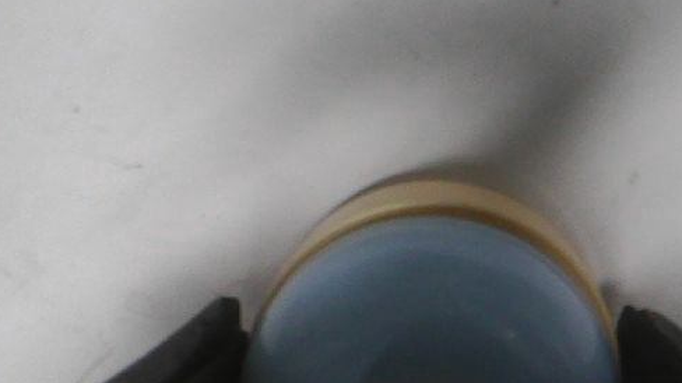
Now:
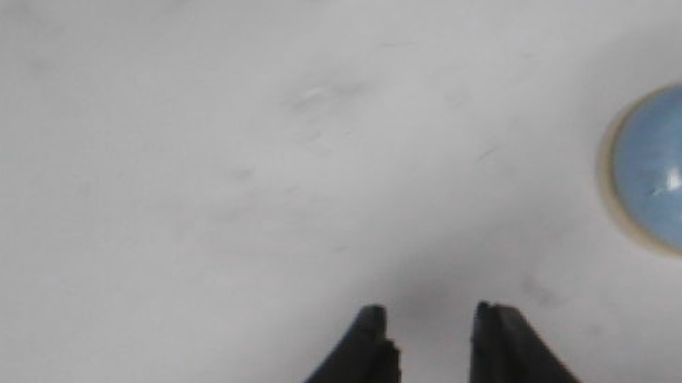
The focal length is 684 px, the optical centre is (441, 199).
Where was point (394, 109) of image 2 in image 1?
out of view
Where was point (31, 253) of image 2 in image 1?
out of view
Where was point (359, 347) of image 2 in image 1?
on the gripper
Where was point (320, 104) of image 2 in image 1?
out of view
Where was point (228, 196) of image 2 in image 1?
out of view
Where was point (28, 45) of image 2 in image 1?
out of view
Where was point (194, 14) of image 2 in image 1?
out of view
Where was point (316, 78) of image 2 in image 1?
out of view
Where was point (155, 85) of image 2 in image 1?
out of view
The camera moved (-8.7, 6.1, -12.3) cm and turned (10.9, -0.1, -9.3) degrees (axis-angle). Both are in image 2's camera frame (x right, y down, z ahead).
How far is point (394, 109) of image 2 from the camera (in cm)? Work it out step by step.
Same point in image 1: out of view, so can't triangulate
Depth by eye ≈ 25.0 cm
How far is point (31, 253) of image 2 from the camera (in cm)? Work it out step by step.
Same point in image 1: out of view, so can't triangulate
Depth by eye ≈ 24.8 cm
